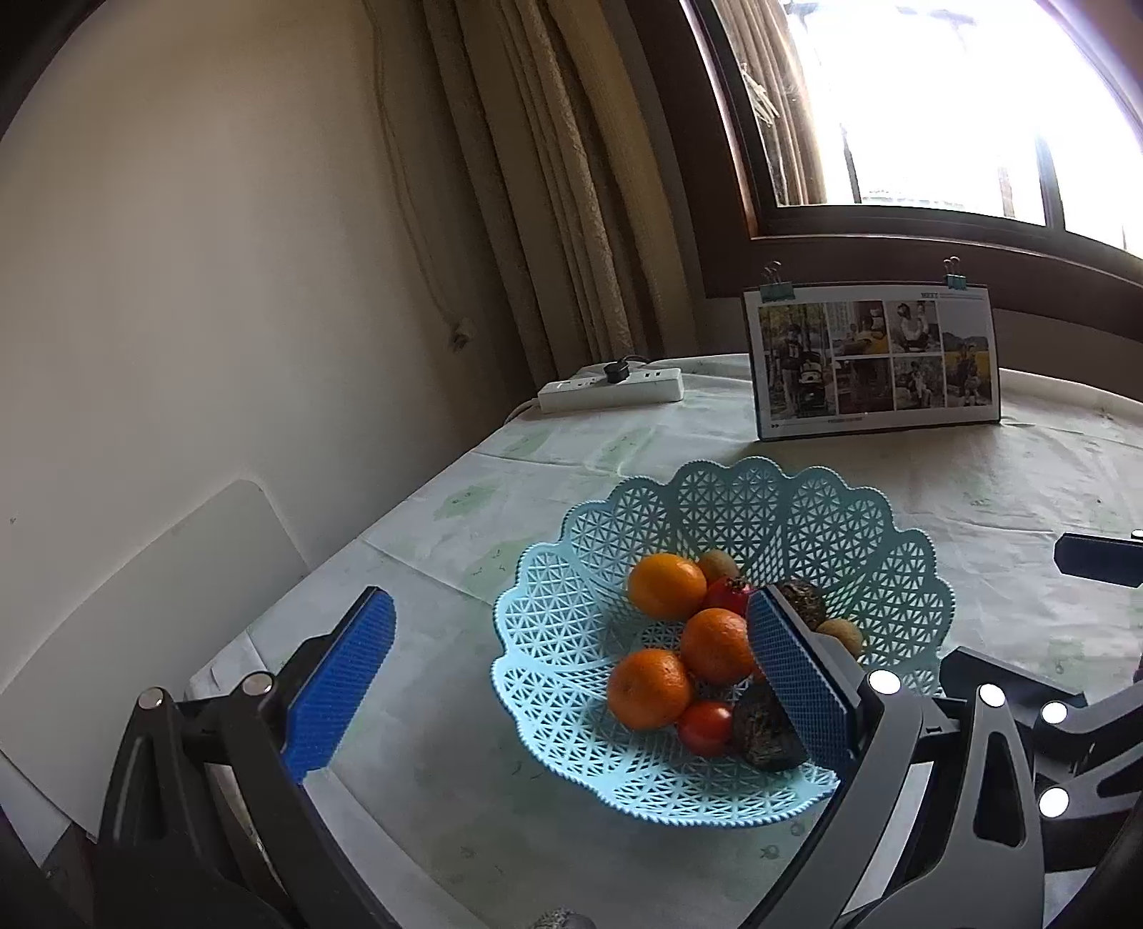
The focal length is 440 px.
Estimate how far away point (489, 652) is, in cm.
24.8
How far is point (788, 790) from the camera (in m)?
0.111
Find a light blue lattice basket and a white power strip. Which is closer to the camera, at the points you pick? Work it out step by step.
Light blue lattice basket: pixel (565, 624), depth ≈ 22.7 cm
White power strip: pixel (649, 385), depth ≈ 51.9 cm
Depths: 22.7 < 51.9
Answer: light blue lattice basket
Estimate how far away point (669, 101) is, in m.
0.616
